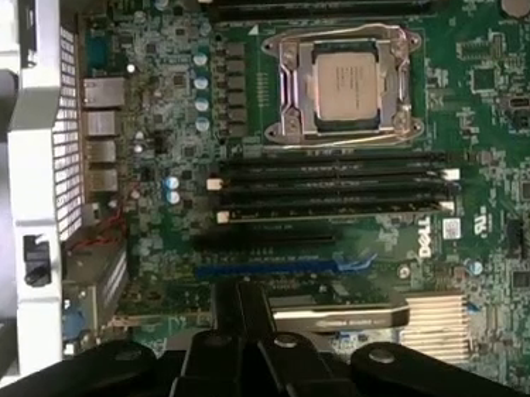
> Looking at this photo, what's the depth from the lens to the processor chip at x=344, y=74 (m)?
0.350 m
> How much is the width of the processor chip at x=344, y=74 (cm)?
3.7 cm
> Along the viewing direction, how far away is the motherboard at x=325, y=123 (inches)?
13.9 in
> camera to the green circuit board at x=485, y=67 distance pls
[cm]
35.5 cm
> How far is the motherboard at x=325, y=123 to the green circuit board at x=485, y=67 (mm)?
110 mm
